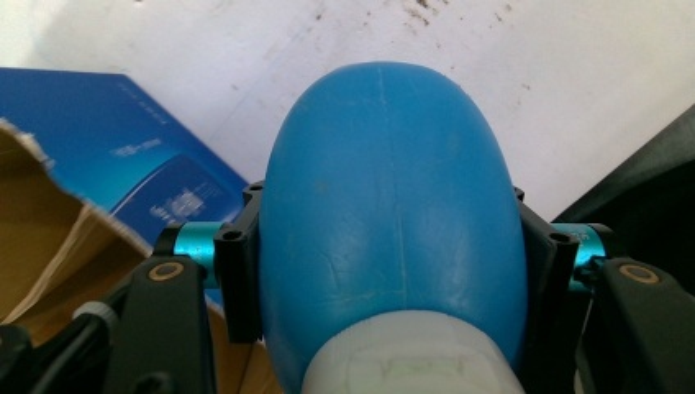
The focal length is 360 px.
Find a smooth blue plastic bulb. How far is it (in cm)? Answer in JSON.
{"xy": [392, 235], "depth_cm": 7.0}
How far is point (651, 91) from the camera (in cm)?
31.3
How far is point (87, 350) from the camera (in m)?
0.064
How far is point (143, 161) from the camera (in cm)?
23.2
